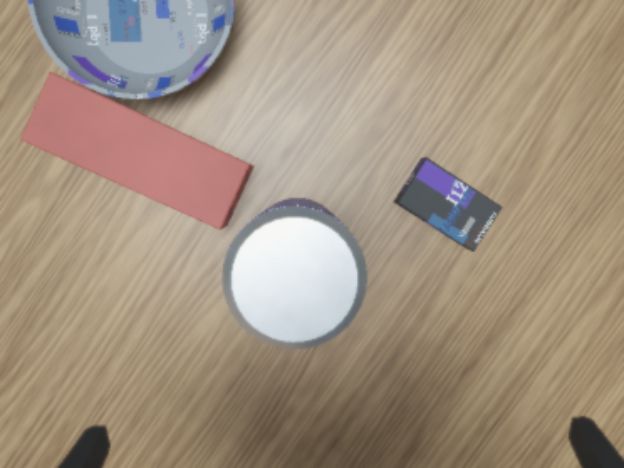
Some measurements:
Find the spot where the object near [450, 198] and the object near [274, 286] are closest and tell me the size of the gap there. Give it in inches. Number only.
1.4
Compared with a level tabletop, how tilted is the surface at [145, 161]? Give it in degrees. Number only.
0
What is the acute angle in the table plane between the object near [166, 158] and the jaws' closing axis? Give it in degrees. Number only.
26
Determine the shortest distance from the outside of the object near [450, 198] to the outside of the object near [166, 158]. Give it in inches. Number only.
3.3
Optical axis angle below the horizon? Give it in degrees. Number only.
85
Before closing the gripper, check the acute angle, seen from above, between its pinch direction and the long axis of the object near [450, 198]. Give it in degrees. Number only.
33
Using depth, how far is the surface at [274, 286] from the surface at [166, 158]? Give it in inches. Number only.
5.0
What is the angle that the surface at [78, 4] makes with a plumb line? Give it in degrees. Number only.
45
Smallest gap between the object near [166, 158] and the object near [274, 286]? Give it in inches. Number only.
0.6
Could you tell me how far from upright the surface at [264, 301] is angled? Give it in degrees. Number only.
90
